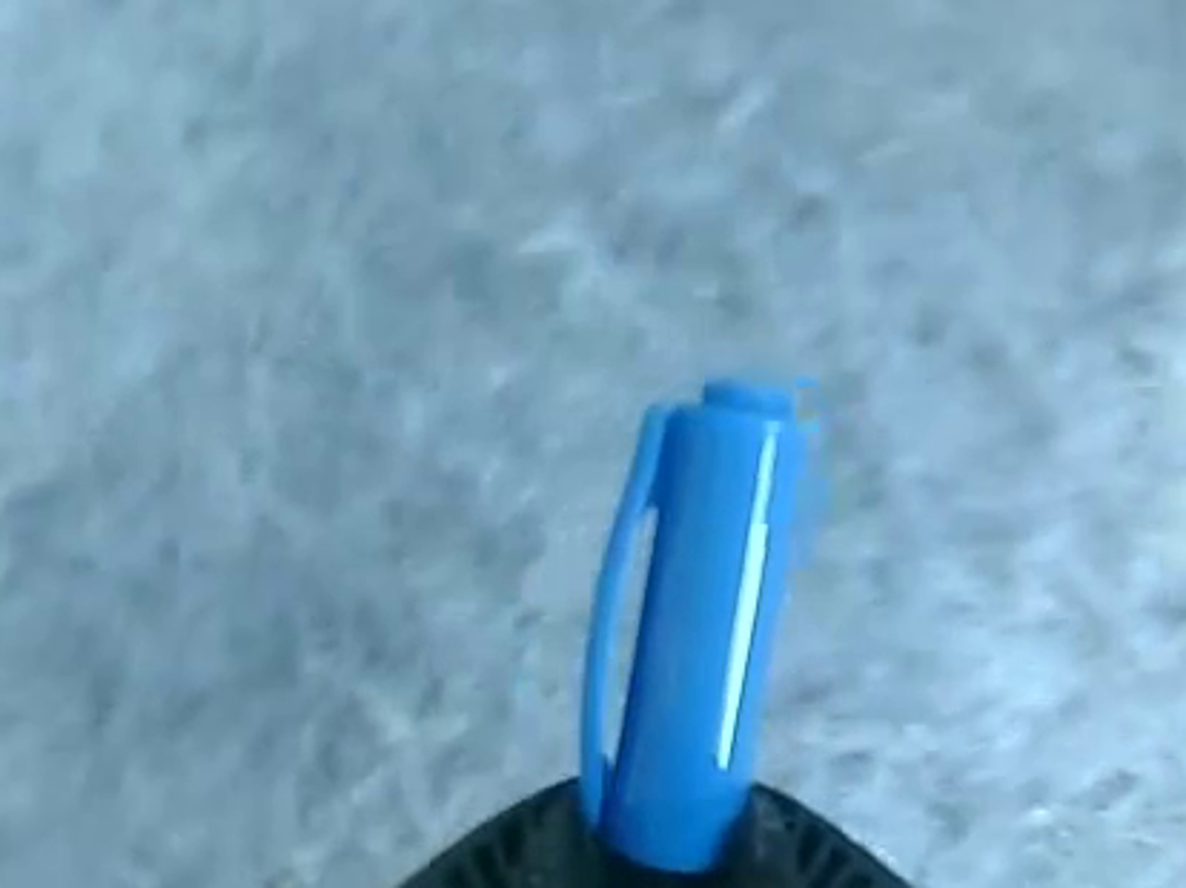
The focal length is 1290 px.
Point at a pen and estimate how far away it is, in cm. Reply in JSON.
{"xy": [714, 476], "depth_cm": 11.4}
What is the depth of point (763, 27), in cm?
15.6
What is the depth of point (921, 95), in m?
0.160
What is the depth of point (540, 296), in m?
0.152
